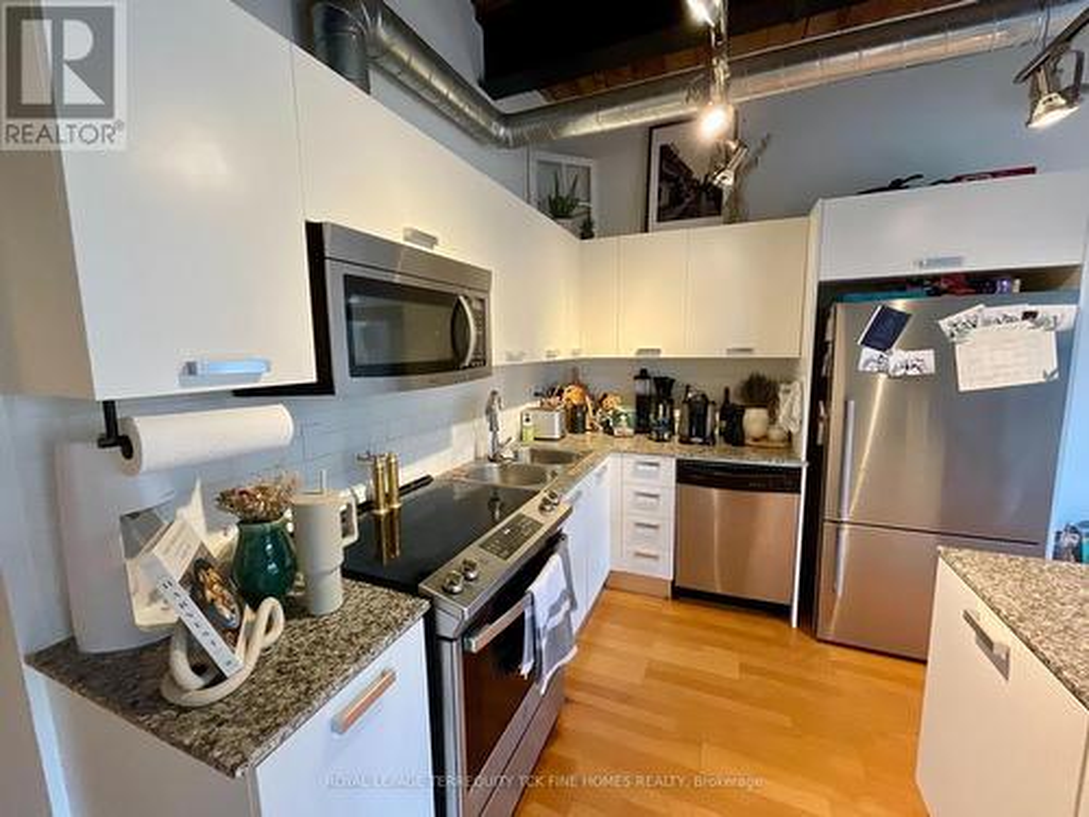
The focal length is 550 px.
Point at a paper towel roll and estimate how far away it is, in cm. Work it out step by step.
Pixel: (203, 436)
Edges: (133, 445), (292, 425)
Size in pixels = √((292 − 133)² + (445 − 425)²) = 160 px
True size ≈ 28.5 cm
Depth = focal length × true size / size in pixels = 550 × 28.5 / 160 = 98.0 cm
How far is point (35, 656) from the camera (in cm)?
101.3
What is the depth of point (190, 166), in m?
0.939
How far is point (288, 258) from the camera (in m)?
1.126
